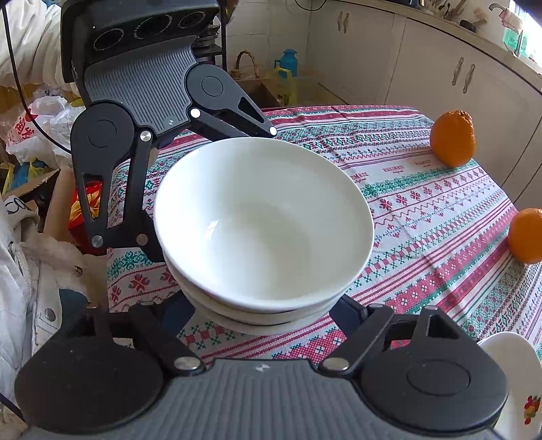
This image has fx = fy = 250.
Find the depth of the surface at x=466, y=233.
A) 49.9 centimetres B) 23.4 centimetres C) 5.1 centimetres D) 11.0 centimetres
B) 23.4 centimetres
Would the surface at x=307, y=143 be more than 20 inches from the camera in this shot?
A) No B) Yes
A) No
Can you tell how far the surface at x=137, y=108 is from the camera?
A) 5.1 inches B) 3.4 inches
A) 5.1 inches
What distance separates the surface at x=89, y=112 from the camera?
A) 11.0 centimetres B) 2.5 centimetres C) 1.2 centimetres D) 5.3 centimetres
A) 11.0 centimetres
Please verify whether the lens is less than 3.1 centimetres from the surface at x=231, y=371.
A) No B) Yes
A) No
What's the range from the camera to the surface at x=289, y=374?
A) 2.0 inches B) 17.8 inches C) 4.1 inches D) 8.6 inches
A) 2.0 inches
